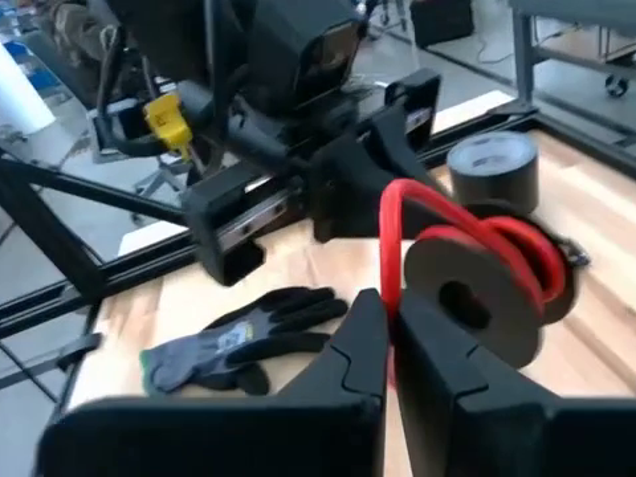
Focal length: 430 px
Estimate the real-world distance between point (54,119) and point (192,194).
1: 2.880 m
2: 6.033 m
2: 6.033 m
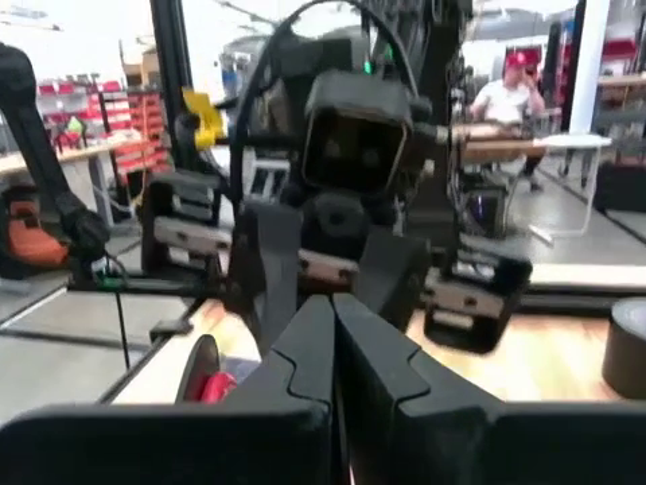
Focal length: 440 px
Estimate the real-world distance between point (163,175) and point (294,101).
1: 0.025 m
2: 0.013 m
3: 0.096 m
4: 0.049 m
3: 0.096 m
